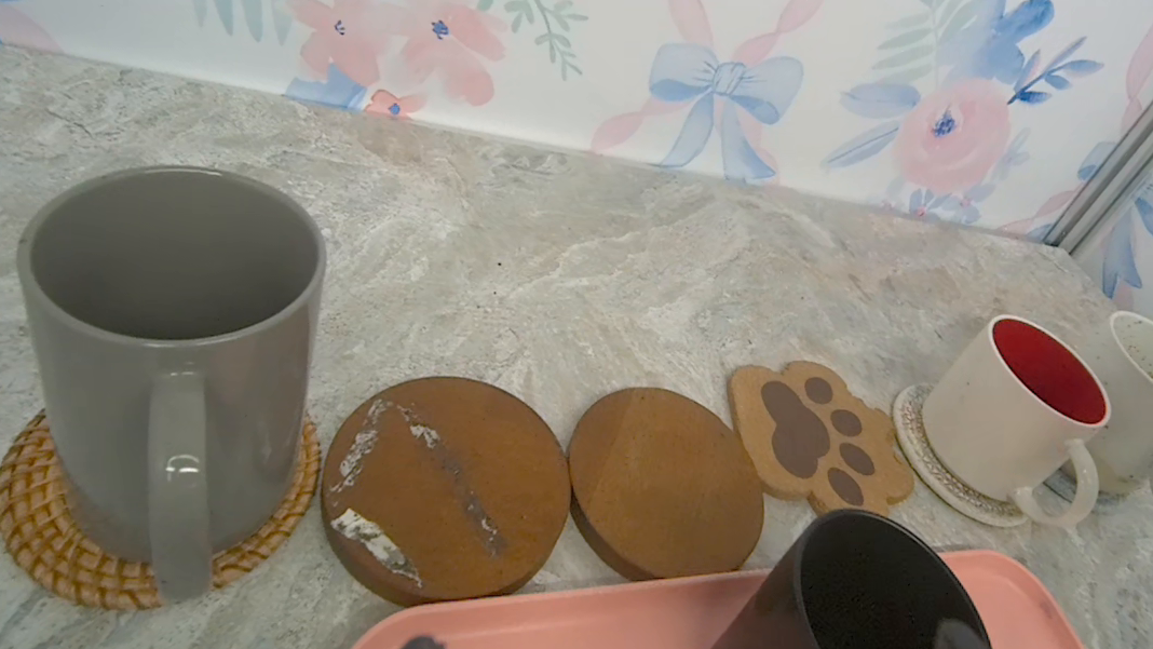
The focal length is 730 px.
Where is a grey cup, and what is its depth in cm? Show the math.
Pixel: (171, 264)
Edge pixels: (154, 167), (227, 547)
Apparent size = sqrt((227 - 154)^2 + (547 - 167)^2) = 387 px
True size: about 13.2 cm
Distance = focal length * true size / apparent size = 730 * 13.2 / 387 = 24.9 cm
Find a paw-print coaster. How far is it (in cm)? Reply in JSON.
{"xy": [818, 440], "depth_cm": 44.9}
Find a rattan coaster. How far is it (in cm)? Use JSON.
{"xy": [63, 560], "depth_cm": 25.8}
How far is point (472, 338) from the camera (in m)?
0.41
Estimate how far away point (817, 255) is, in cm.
62.2
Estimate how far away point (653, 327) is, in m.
0.48
